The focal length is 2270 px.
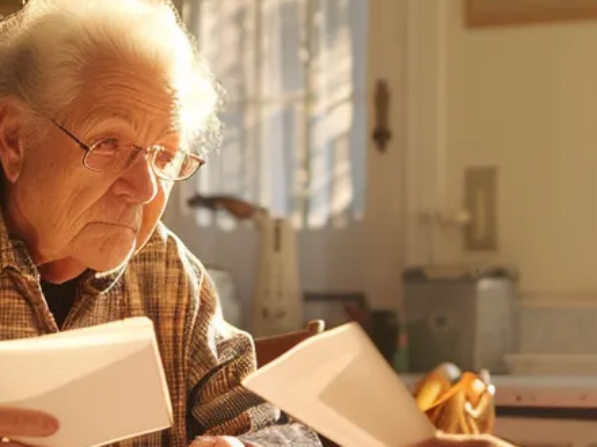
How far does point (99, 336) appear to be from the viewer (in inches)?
66.9

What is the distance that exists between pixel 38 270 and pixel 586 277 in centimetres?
218

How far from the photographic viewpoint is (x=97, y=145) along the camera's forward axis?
7.55 feet

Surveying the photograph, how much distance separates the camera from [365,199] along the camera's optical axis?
4.61 meters

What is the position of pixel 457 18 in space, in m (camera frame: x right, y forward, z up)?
(0.32, 4.50, 0.41)

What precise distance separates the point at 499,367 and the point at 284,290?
454 mm

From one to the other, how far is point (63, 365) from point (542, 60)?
111 inches

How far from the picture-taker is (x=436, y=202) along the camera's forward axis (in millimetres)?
4516

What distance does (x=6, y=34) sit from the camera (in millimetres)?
2381

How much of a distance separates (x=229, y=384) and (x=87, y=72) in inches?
13.9

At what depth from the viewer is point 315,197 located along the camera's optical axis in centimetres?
470

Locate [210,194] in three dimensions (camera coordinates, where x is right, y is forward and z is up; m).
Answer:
(-0.19, 4.83, 0.06)

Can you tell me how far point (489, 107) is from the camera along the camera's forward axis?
176 inches

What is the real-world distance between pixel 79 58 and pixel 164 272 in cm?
24

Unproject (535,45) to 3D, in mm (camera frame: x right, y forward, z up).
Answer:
(460, 4401, 346)

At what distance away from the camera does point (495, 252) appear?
14.6 feet

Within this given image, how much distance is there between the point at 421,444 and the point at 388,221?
10.0ft

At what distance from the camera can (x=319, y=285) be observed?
4.66 metres
